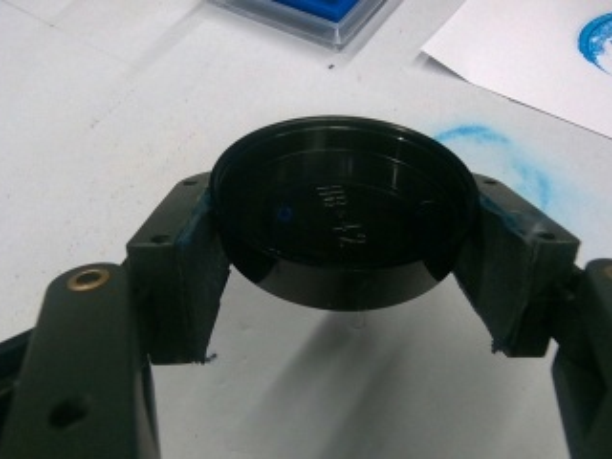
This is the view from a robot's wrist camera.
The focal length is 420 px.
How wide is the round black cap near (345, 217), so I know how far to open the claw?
1.9 inches
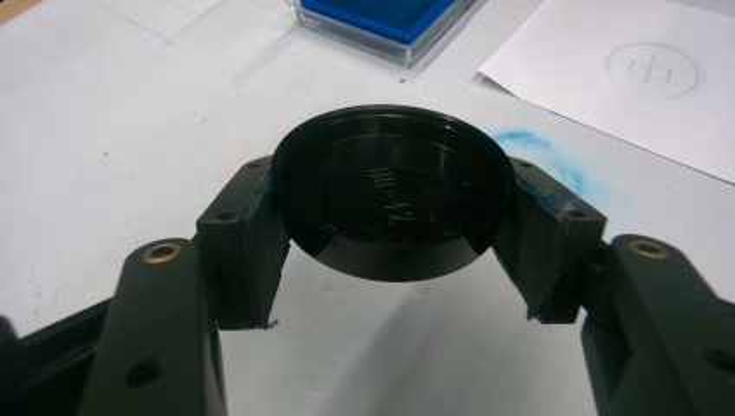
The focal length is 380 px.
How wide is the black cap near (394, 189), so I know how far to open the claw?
2.1 inches
